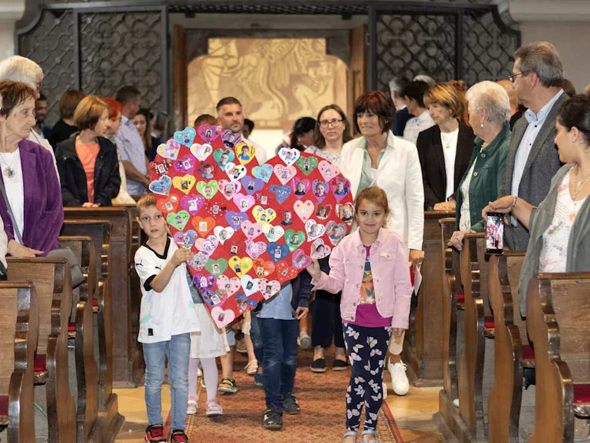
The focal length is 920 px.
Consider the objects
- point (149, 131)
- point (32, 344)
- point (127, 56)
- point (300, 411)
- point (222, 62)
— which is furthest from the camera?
point (222, 62)

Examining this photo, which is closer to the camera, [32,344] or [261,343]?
[32,344]

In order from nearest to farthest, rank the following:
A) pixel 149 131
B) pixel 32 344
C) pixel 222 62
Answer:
1. pixel 32 344
2. pixel 149 131
3. pixel 222 62

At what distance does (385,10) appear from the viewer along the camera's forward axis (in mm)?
9711

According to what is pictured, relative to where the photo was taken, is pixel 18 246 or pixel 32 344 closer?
pixel 32 344

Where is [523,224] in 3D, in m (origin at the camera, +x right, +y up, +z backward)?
(1.03, -0.01, -4.16)

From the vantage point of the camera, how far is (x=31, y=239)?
4411mm

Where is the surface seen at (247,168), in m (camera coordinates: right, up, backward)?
(-0.23, 0.26, -4.43)

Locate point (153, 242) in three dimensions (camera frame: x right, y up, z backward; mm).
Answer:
(-680, -102, -4424)

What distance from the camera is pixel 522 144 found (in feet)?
14.4

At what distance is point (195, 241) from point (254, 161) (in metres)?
0.49

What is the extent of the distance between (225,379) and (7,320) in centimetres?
233

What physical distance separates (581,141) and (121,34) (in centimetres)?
696

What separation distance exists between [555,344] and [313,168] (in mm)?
1568

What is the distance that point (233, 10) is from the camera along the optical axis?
32.7 feet

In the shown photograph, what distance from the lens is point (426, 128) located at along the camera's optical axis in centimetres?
642

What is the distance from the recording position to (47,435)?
4276 millimetres

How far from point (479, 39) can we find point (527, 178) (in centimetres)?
717

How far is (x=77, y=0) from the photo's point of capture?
10735 mm

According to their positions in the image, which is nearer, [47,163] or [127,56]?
[47,163]

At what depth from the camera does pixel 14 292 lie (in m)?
3.36

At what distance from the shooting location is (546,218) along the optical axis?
12.2 feet

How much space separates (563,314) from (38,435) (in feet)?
7.91
